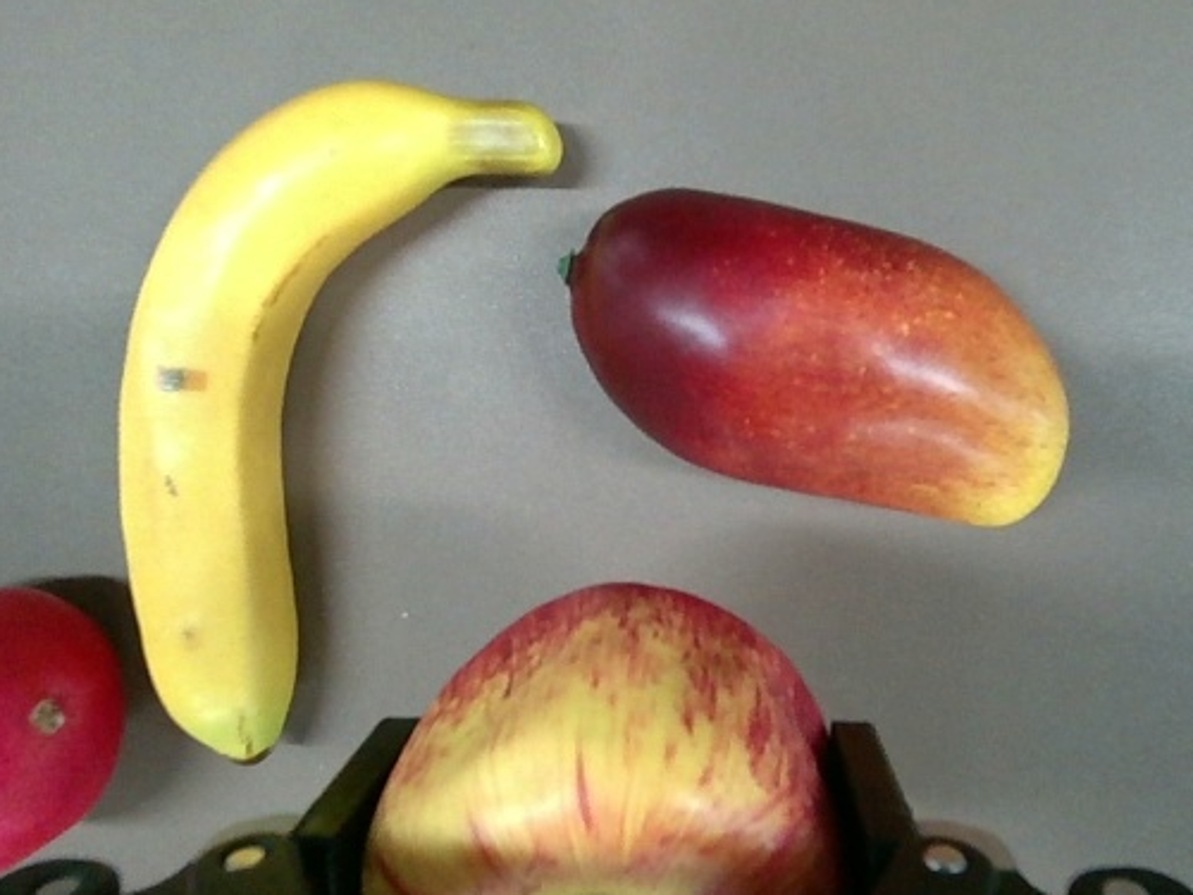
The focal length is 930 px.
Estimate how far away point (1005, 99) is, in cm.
23.7
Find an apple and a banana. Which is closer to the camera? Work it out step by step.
Apple: pixel (604, 822), depth ≈ 11.2 cm
Banana: pixel (337, 161), depth ≈ 22.2 cm
Compare the depths: 11.2 < 22.2
Closer: apple
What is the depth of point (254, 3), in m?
0.253
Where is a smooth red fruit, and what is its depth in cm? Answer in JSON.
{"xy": [15, 669], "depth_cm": 22.7}
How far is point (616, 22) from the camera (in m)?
0.245
